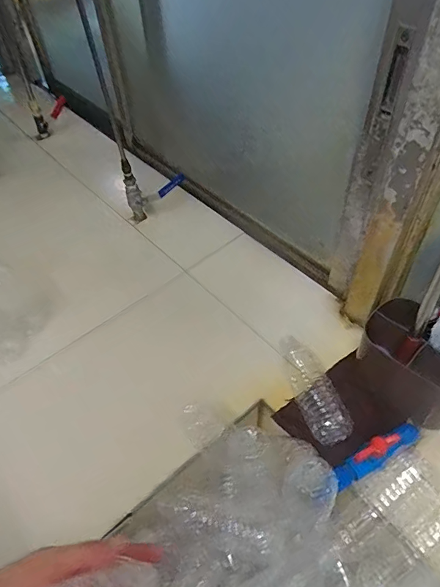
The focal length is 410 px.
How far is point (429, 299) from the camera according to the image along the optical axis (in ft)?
1.669

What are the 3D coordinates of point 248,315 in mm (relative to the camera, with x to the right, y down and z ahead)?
(54, 41, 787)

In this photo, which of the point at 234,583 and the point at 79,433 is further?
the point at 79,433

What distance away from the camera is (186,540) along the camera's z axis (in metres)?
0.535

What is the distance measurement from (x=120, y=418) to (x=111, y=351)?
0.434 ft

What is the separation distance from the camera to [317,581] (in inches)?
19.24

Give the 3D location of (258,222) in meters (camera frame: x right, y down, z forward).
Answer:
(0.087, -0.162, 0.940)

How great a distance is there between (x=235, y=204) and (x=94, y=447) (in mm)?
574

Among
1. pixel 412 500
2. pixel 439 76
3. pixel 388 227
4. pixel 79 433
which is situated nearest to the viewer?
pixel 439 76

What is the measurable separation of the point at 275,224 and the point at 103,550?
75.1 cm

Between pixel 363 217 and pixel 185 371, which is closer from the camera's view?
pixel 363 217

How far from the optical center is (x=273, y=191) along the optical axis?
0.902 m

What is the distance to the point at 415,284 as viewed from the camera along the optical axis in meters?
0.626

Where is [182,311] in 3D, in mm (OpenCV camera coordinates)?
(-71, 34, 782)

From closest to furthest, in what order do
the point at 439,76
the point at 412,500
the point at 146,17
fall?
the point at 439,76 < the point at 412,500 < the point at 146,17

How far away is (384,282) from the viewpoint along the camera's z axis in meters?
0.613

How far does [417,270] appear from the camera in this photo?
610 millimetres

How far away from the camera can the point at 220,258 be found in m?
0.836

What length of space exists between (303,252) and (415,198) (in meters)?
0.316

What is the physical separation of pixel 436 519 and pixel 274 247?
52.1 centimetres

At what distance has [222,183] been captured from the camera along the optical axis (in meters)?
0.878

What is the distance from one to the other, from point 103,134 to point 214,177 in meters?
0.556

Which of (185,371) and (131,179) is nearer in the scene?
(185,371)
